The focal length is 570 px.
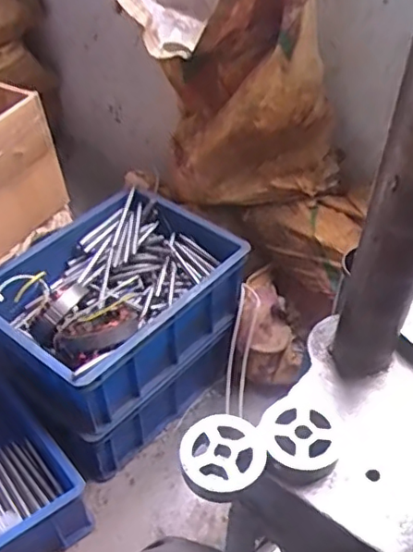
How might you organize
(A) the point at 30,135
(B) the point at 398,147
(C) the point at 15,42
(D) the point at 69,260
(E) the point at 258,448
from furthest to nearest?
(C) the point at 15,42, (D) the point at 69,260, (A) the point at 30,135, (E) the point at 258,448, (B) the point at 398,147

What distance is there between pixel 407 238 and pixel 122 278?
66.4 centimetres

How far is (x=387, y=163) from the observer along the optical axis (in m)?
0.479

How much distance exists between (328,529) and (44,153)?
2.524ft

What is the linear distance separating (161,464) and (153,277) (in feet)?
1.135

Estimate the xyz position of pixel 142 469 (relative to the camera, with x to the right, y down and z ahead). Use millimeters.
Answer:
(-118, 358, 1013)

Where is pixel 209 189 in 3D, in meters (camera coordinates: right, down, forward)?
(0.006, -0.164, 1.192)

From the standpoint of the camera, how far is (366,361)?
598mm

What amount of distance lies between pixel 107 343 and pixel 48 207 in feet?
1.047

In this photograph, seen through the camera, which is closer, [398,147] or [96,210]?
[398,147]

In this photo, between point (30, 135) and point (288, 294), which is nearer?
point (30, 135)

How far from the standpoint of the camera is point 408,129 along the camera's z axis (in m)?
0.449

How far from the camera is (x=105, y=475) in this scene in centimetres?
98.3

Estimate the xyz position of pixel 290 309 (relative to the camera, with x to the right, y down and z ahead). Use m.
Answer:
(0.166, 0.072, 1.139)

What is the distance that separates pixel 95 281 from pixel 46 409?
9.93 inches

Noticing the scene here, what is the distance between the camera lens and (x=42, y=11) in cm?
151.5

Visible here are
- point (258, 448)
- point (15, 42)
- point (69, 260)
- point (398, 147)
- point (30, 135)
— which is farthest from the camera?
point (15, 42)

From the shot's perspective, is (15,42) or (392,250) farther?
(15,42)

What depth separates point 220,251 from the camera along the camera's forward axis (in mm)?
1095

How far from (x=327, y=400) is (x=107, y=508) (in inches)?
21.78

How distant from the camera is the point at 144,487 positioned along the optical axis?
98.5cm

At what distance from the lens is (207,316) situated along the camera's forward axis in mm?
1023

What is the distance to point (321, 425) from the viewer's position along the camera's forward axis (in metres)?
0.524
